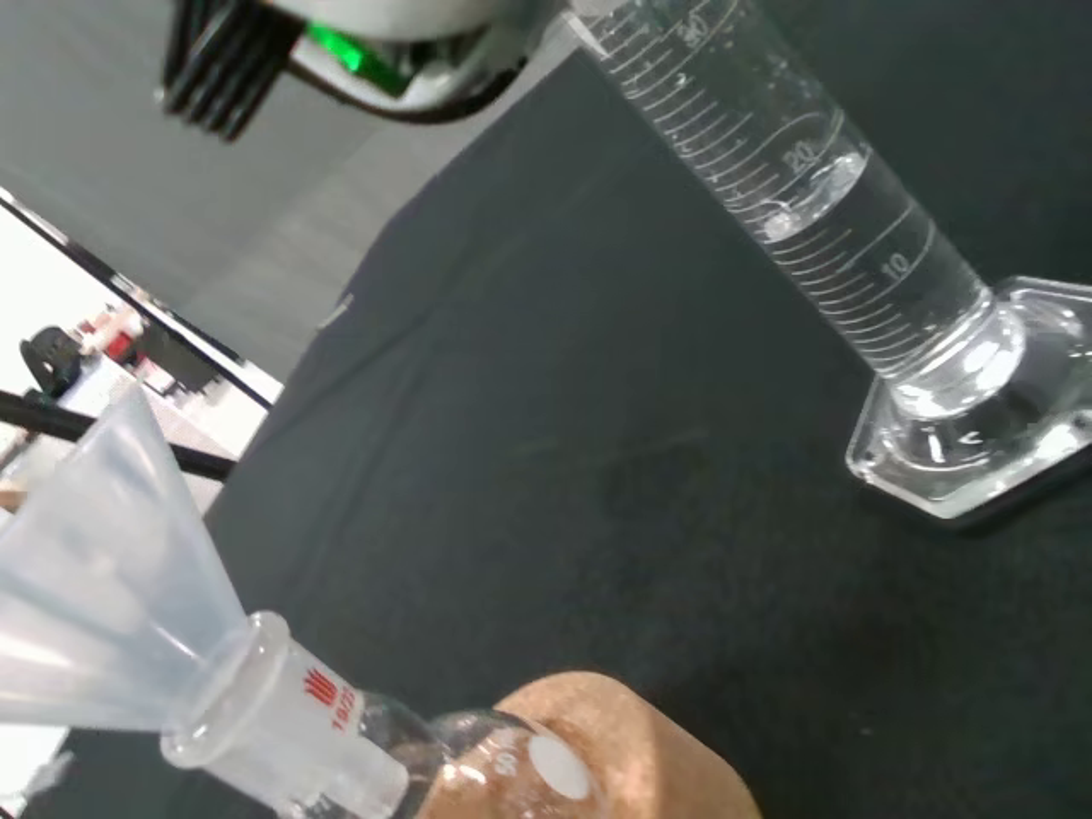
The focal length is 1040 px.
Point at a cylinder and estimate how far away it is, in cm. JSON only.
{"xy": [707, 69], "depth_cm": 17.5}
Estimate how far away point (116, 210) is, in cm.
195.6
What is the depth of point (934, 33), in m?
0.355
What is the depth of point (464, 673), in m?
0.305
